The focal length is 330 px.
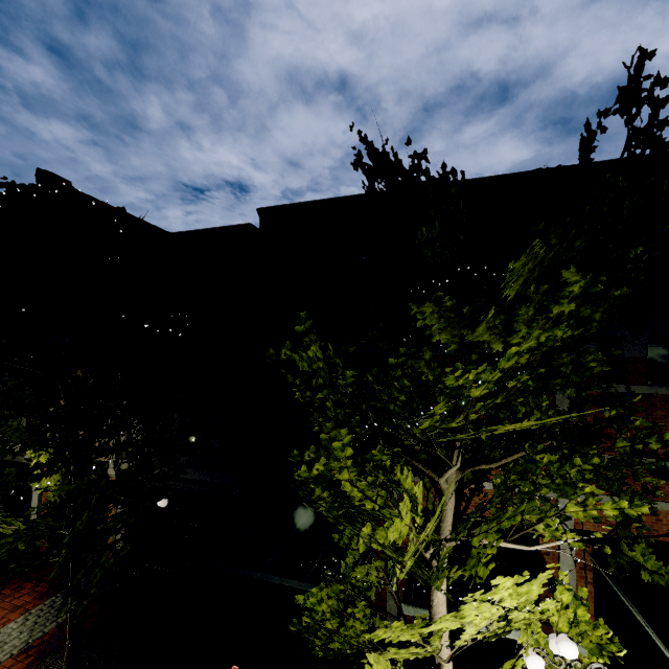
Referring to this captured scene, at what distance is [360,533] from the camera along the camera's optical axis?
3.76m

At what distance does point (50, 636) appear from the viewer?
344 inches

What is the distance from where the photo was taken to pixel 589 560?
7.66 meters

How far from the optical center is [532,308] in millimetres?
3744

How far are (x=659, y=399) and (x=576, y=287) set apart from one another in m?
6.38

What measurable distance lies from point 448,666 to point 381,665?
1.79 m

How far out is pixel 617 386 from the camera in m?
7.64

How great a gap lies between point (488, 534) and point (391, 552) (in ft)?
4.38

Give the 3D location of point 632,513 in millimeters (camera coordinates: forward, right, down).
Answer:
(3727, 3325, 1997)

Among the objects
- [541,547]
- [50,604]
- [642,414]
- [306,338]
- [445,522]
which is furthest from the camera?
[50,604]

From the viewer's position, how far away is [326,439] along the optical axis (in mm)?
3830

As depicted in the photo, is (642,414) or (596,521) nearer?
(596,521)

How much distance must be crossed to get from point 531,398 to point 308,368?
3266mm

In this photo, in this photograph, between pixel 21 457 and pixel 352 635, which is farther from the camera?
pixel 21 457

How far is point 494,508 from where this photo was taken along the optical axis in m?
5.06

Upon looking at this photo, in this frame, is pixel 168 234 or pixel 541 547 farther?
pixel 168 234

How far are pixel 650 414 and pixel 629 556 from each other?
5.54 metres

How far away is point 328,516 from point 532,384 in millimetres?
3124

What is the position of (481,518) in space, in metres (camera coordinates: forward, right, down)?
(8.19, 3.59, 4.52)

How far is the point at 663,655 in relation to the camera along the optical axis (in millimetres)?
8094

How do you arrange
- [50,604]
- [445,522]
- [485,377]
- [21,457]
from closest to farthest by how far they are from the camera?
1. [485,377]
2. [445,522]
3. [50,604]
4. [21,457]

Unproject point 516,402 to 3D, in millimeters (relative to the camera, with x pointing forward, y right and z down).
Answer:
(5344, 2914, 1094)

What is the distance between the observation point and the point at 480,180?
8.48 m
